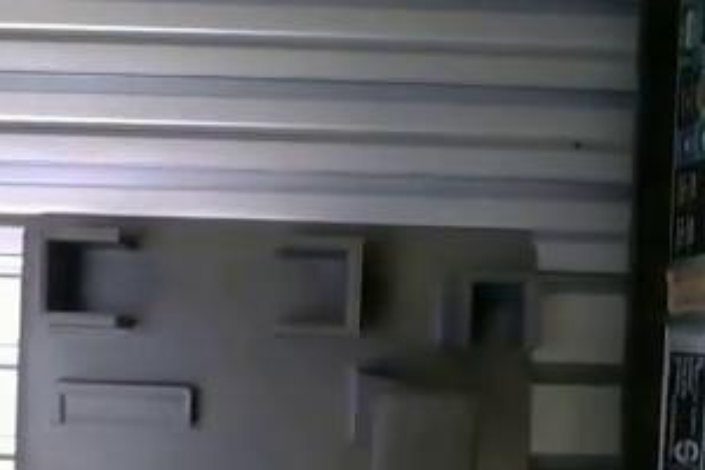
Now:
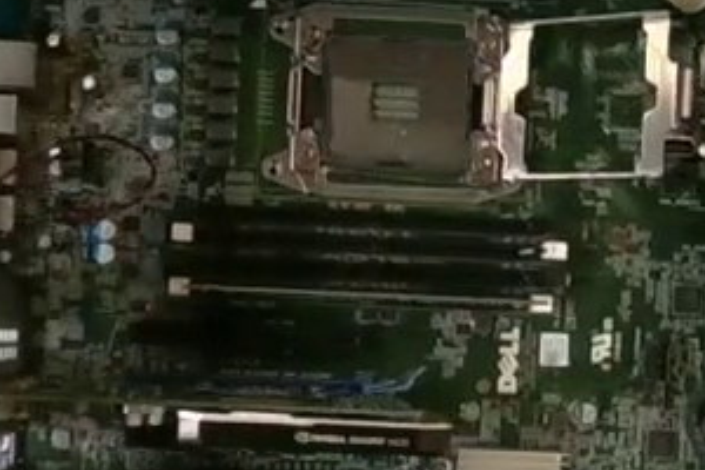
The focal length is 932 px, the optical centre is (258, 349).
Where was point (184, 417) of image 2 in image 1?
out of view
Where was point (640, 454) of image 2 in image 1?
out of view
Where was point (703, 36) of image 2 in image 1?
out of view
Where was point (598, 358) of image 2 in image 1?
out of view
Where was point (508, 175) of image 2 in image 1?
out of view
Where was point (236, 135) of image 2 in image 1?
out of view
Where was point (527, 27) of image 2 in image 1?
out of view
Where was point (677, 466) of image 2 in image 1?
out of view
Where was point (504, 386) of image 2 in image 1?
out of view
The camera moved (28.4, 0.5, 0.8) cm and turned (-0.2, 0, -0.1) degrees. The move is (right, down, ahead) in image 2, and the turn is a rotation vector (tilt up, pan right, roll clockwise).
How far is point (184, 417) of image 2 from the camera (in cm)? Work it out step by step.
In image 1: out of view, so can't triangulate
Estimated depth ~ 30.6 cm
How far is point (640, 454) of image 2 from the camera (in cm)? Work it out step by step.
In image 1: out of view, so can't triangulate
Estimated depth ~ 37.5 cm
